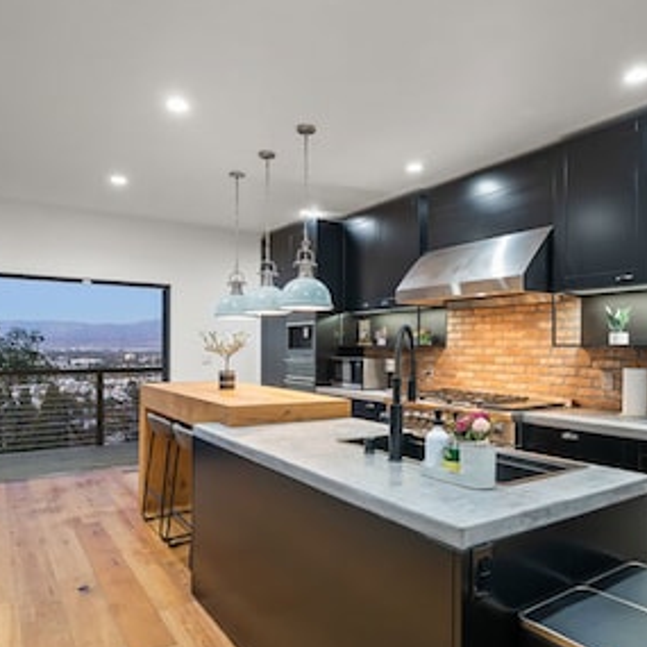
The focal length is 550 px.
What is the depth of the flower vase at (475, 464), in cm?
155.6
